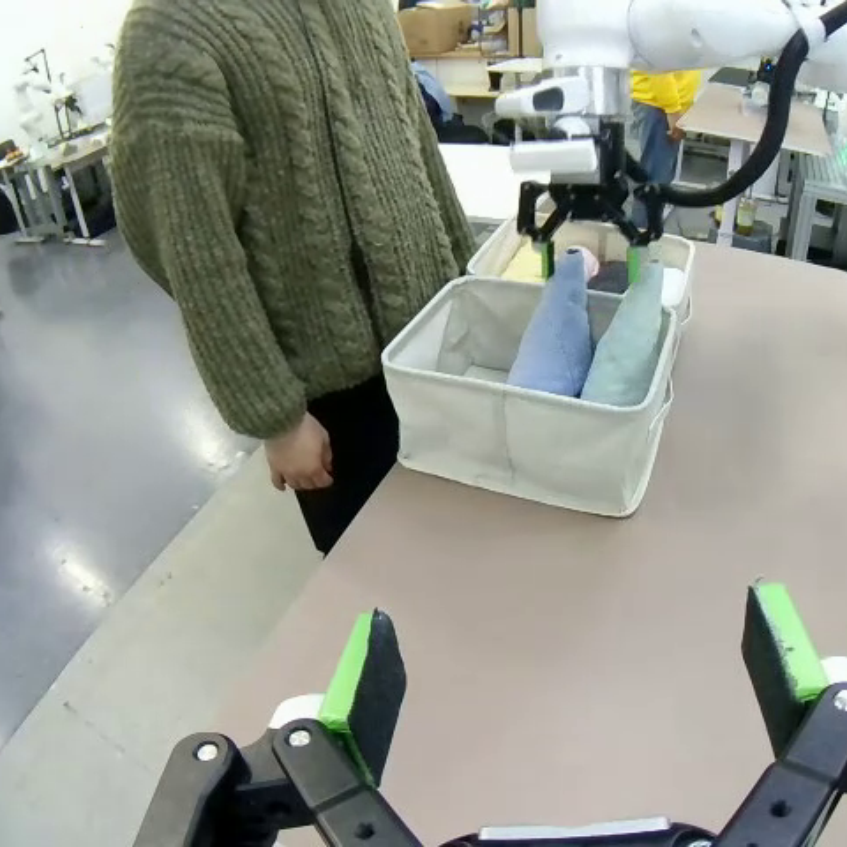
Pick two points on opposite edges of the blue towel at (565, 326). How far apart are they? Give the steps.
Physical span ≈ 6.6 cm
Edges: (533, 314), (589, 335)
Span in pixels = √((589 − 533)² + (335 − 314)²) = 60 px
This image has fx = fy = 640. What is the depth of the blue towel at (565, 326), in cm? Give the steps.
Depth = focal length × physical span ÷ span in pixels = 640 × 6.6 ÷ 60 = 70.4 cm
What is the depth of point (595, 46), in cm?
51.3
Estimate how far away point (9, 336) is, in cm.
285.8
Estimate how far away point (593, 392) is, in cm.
66.5
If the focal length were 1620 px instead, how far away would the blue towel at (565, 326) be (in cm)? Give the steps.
Depth = focal length × physical span ÷ span in pixels = 1620 × 6.6 ÷ 60 = 178.2 cm
